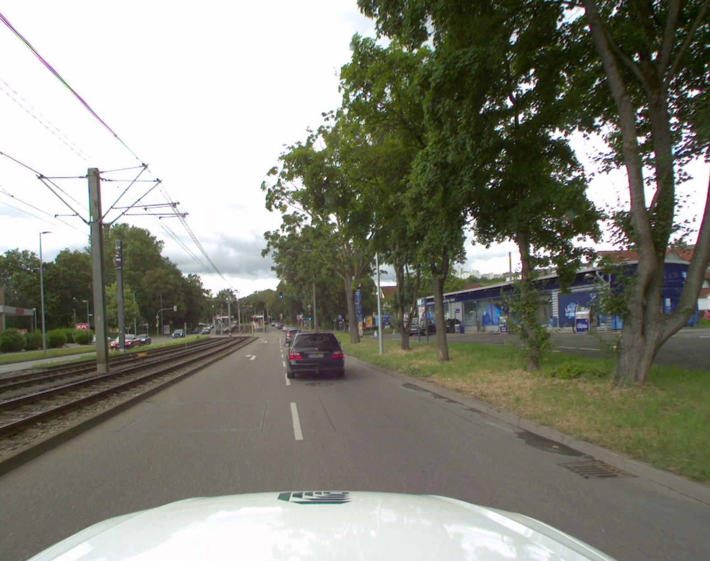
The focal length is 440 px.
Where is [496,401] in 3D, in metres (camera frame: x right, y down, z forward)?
(2.42, 2.11, 7.74)

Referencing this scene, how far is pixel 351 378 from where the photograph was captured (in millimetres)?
13196

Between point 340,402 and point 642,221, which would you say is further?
point 340,402

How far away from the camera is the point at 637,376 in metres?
8.50

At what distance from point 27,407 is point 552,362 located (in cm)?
1164

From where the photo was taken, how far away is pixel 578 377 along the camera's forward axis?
8700mm

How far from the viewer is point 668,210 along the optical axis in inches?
304

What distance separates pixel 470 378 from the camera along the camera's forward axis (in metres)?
10.3

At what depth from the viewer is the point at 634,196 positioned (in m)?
7.21

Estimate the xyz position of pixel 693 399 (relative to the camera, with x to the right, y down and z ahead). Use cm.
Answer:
(444, 159, 621)

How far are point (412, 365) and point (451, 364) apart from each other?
1.53m

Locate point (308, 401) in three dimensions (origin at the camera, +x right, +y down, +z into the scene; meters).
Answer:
(-1.02, 2.53, 9.00)

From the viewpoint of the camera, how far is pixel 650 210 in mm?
7354

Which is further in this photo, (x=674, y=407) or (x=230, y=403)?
(x=230, y=403)

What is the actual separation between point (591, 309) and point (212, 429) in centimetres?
658

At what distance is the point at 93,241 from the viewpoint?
15116 millimetres

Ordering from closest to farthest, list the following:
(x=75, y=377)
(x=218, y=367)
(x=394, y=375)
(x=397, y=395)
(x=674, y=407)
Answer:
(x=674, y=407)
(x=397, y=395)
(x=394, y=375)
(x=75, y=377)
(x=218, y=367)

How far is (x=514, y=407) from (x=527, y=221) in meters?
4.69

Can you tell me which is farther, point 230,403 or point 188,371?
point 188,371

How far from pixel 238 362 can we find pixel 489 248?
1146cm

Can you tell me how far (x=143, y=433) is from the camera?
6.01 metres

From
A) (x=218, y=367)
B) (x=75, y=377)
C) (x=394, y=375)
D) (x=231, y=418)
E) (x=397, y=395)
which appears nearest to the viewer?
(x=231, y=418)

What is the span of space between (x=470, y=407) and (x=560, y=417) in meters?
2.12
